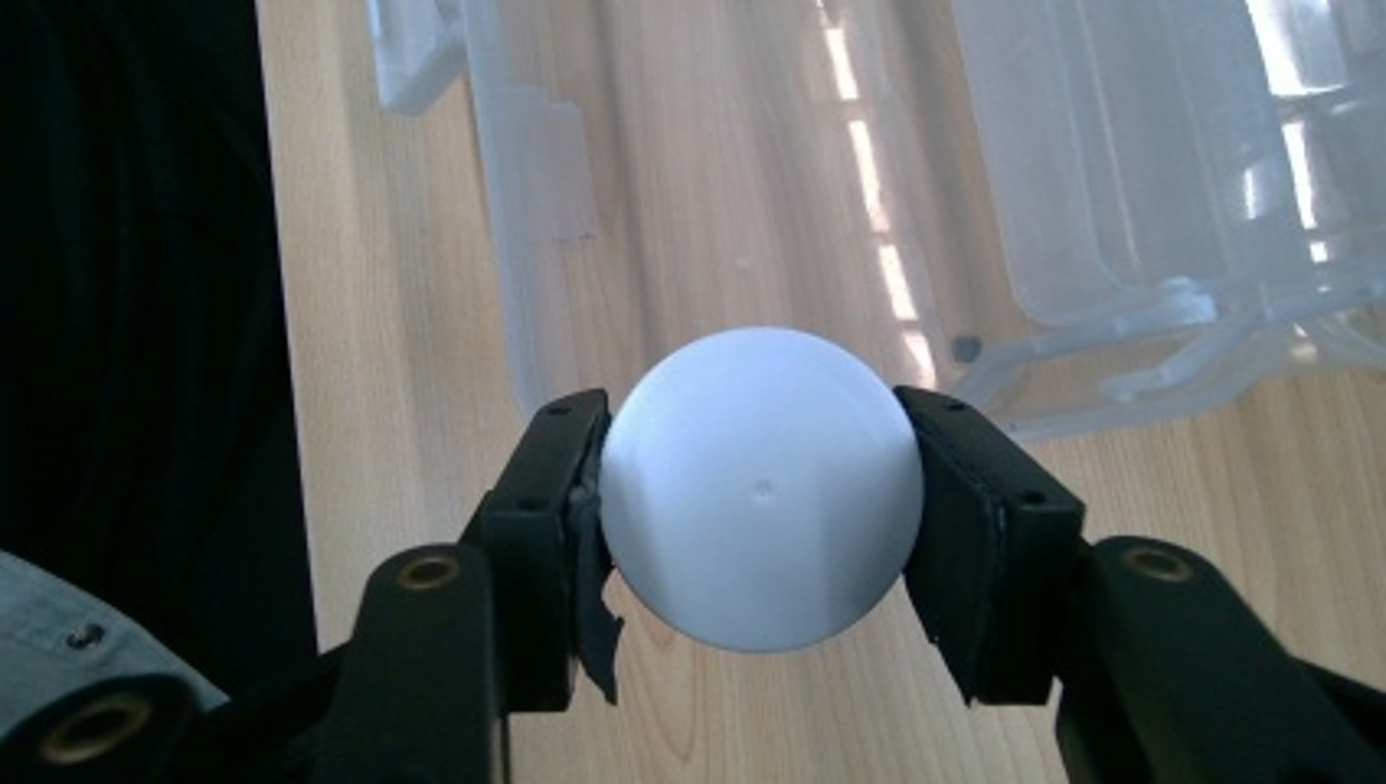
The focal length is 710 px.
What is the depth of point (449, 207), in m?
0.266
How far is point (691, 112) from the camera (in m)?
0.276
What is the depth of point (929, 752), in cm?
25.4
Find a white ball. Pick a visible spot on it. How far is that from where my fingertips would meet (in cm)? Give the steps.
Where the fingertips would meet: pixel (747, 433), depth ≈ 11.2 cm
White ball: pixel (763, 478), depth ≈ 8.6 cm
Ahead = object depth - fingertip depth = 8.6 - 11.2 = -2.6 cm
Right of the fingertips ≈ 0.0 cm
Down from the fingertips ≈ 0.4 cm
Total distance = √(ahead² + right² + down²) = √((-2.6)² + 0.0² + 0.4²) = 2.6 cm
